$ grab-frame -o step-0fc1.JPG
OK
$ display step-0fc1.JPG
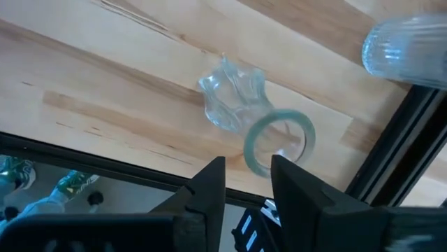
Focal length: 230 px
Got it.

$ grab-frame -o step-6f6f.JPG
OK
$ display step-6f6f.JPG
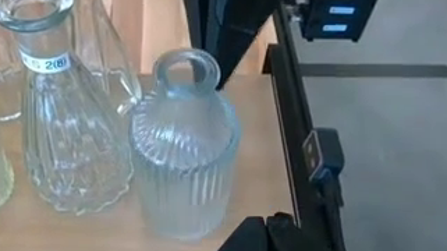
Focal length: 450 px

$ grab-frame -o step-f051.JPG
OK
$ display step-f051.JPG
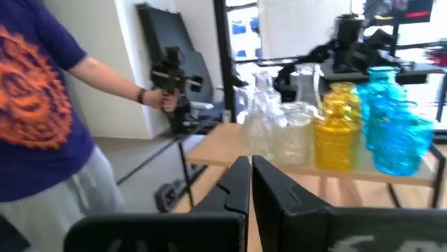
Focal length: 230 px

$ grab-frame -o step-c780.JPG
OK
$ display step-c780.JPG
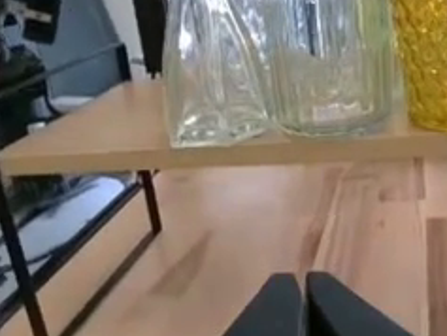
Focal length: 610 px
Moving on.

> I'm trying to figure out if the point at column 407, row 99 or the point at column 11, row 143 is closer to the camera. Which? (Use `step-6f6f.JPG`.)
point at column 11, row 143
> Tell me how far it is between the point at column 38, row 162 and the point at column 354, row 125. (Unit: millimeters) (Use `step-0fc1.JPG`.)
338
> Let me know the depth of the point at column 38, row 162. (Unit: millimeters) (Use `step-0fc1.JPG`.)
214
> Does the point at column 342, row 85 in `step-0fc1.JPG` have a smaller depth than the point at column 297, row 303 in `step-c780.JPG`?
No
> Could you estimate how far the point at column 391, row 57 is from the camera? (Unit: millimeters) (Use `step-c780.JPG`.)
314
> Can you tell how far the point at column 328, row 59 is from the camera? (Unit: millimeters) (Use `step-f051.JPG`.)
697
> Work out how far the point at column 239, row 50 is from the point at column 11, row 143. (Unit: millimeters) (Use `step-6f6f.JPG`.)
182
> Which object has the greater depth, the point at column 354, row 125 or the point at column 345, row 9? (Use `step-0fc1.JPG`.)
point at column 354, row 125
